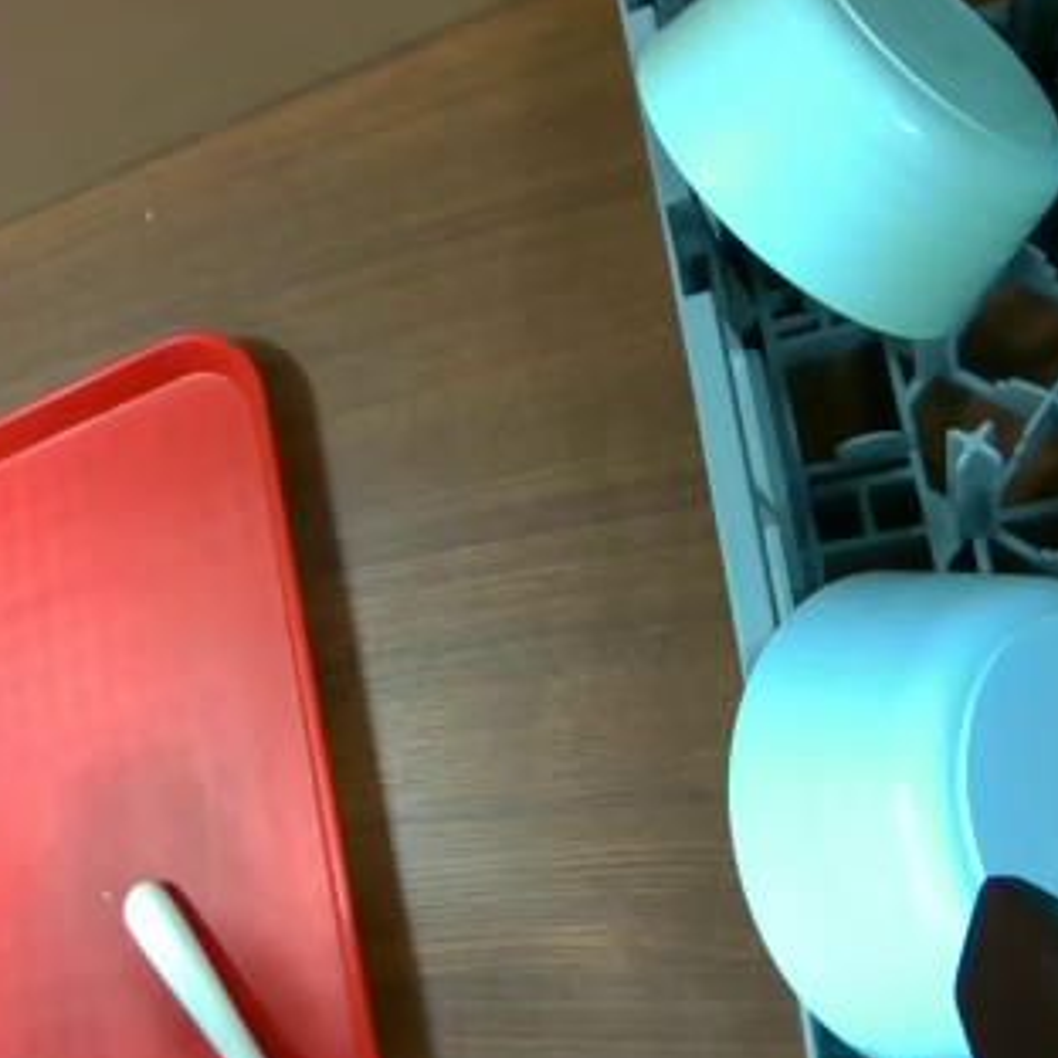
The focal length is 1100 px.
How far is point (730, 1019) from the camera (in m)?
0.339
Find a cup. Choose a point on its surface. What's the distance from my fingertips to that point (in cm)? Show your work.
Where the fingertips would meet: at (431, 926), depth ≈ 9.5 cm
Cup: at (856, 123), depth ≈ 25.4 cm
Ahead = object depth − fingertip depth = 25.4 − 9.5 = 15.9 cm
Right of the fingertips ≈ 9.8 cm
Down from the fingertips ≈ -12.8 cm
Distance = √(ahead² + right² + down²) = √(15.9² + 9.8² + (-12.8)²) = 22.6 cm
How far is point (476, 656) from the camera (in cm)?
40.5
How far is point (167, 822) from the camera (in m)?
0.445
